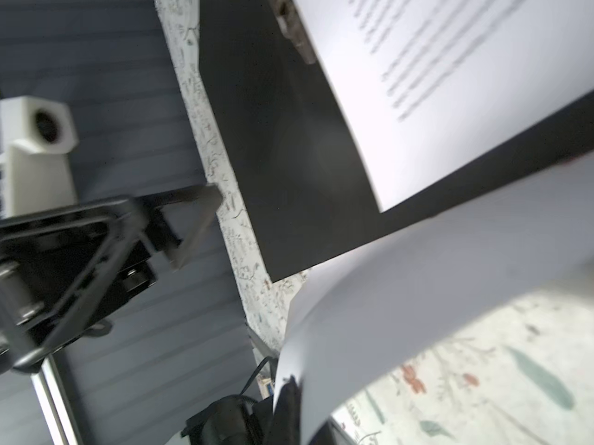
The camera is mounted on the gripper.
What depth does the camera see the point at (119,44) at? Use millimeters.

I'd estimate 645 millimeters.

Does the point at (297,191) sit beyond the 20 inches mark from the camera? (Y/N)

N

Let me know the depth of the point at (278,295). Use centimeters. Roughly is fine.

I'd estimate 41 centimeters.

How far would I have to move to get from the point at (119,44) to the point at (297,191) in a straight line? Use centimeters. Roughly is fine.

approx 62 centimeters

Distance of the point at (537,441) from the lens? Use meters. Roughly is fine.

Approximately 0.12 meters.

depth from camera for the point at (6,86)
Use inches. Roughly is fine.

Maybe 23 inches.

